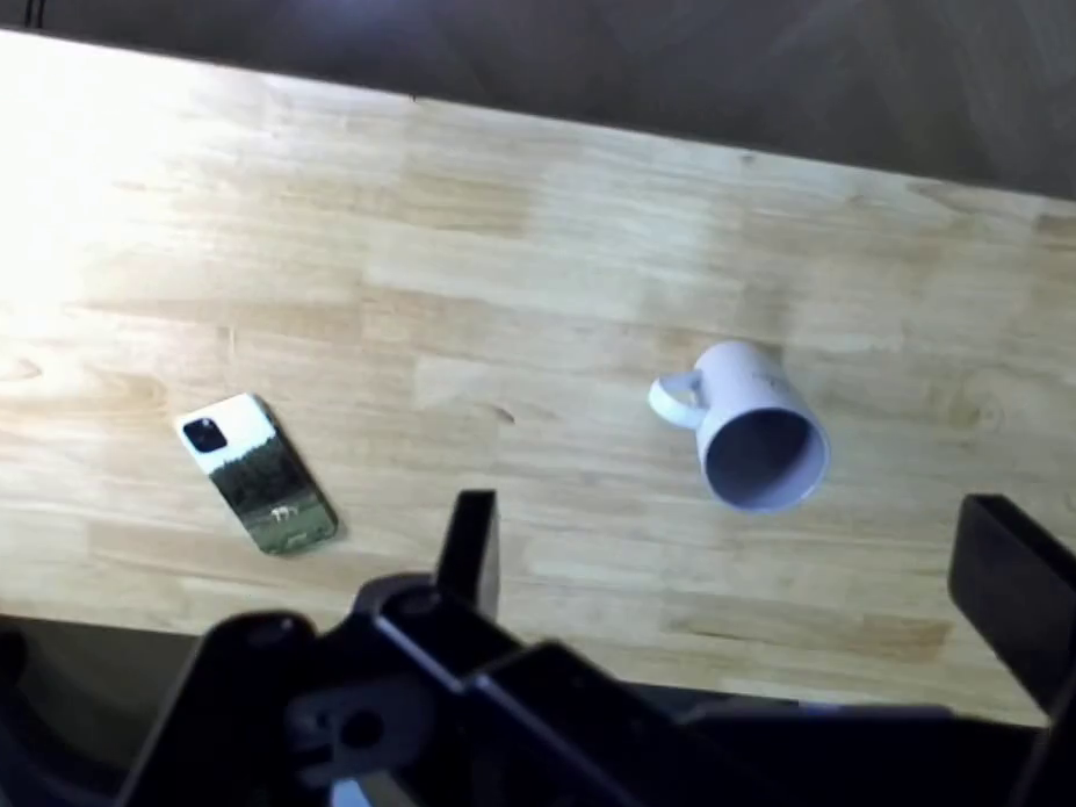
Q1. In a mirror-image copy of this picture, where would the phone be relative to the white mug: left or right?
A1. right

Q2. If the phone tows the white mug behind it, which way is the pair heading in the image, right or left?
A2. left

